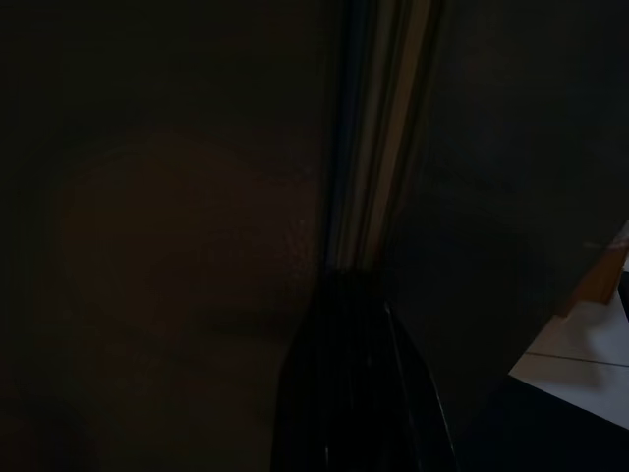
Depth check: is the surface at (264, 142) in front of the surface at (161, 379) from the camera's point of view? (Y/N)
Y.
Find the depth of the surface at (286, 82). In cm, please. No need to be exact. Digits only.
7
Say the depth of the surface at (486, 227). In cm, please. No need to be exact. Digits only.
9
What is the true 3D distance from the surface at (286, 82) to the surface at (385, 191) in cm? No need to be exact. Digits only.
3
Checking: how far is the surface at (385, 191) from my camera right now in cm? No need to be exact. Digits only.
8
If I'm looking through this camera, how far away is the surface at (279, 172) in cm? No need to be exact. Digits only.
8
